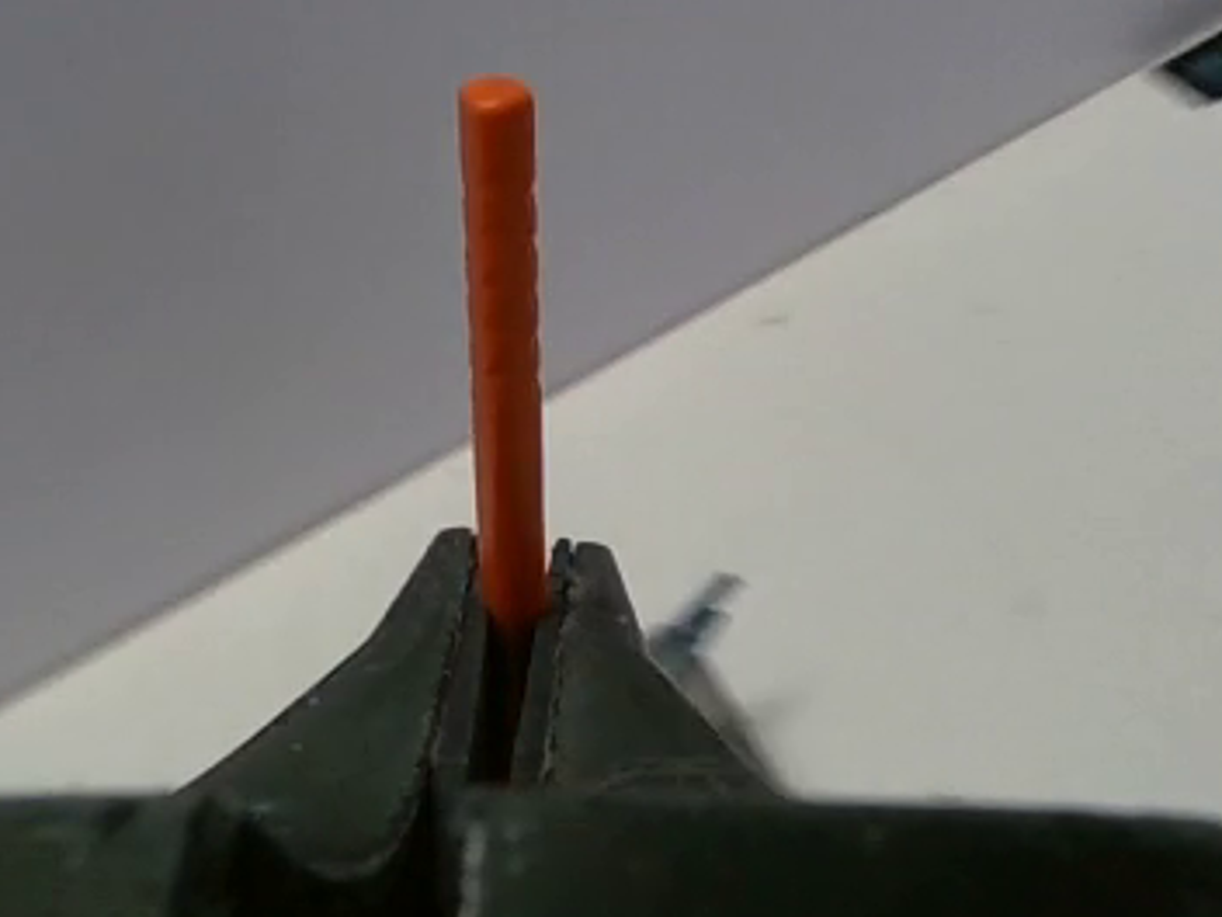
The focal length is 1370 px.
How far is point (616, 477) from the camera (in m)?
0.514
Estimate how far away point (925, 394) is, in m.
0.511
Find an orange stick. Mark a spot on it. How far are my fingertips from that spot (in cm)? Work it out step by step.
Where the fingertips would meet: pixel (532, 573), depth ≈ 14.9 cm
Orange stick: pixel (494, 102), depth ≈ 9.5 cm
Ahead = object depth - fingertip depth = 9.5 - 14.9 = -5.4 cm
Right of the fingertips ≈ -0.1 cm
Down from the fingertips ≈ -3.9 cm
Straight-line distance = sqrt(ahead^2 + right^2 + down^2) = sqrt((-5.4)^2 + (-0.1)^2 + (-3.9)^2) = 6.7 cm
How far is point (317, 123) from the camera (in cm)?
42.1
